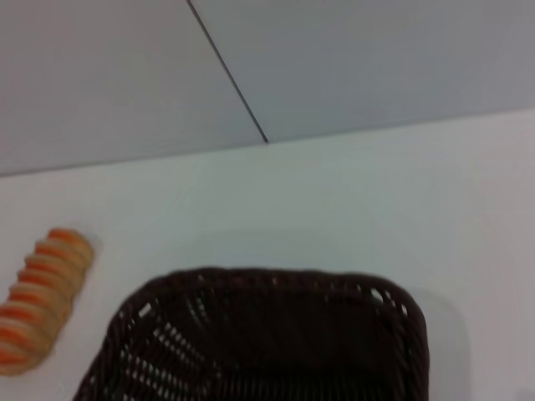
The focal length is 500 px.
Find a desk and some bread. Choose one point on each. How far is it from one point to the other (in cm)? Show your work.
Desk: at (333, 200), depth ≈ 44.4 cm
Bread: at (42, 292), depth ≈ 45.3 cm
Offset across the image ≈ 27.1 cm
Depth offset = 45.3 - 44.4 = 0.9 cm
Total distance = √(offset across the image² + depth offset²) = √(27.1² + 0.9²) = 27.1 cm
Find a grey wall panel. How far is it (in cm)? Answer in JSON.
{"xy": [359, 58], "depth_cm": 41.4}
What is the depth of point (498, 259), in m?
0.360
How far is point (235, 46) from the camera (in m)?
0.426
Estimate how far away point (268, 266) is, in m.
0.427
